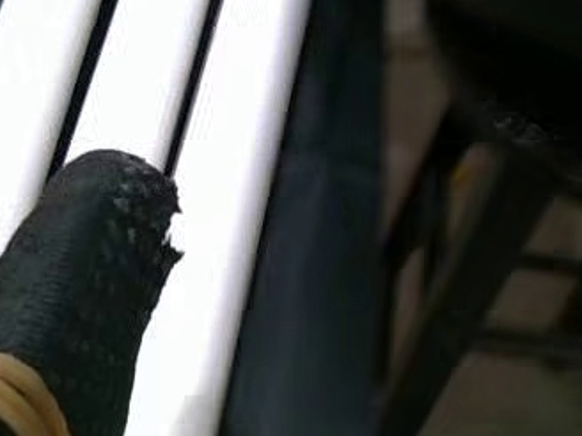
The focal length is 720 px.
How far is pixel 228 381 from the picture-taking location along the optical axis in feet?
0.77

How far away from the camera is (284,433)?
23.3 centimetres

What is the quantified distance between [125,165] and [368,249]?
0.619ft

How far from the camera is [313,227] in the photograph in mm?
272

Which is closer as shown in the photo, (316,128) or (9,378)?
(9,378)

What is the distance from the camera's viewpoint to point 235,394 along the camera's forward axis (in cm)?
23.5

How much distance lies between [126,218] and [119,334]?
1.5 cm

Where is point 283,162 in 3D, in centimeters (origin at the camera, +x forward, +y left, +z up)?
(28.4, 0.3, 2.2)

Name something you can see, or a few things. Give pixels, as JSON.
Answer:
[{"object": "loose legs", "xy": [153, 27]}]

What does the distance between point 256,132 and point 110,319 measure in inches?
7.47

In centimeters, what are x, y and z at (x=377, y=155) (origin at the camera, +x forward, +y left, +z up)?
(29.7, -3.6, 2.7)

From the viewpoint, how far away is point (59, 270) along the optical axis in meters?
0.07

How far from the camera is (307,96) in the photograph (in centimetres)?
30.4

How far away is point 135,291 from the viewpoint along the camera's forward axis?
8.3 cm

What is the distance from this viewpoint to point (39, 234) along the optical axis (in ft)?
0.25
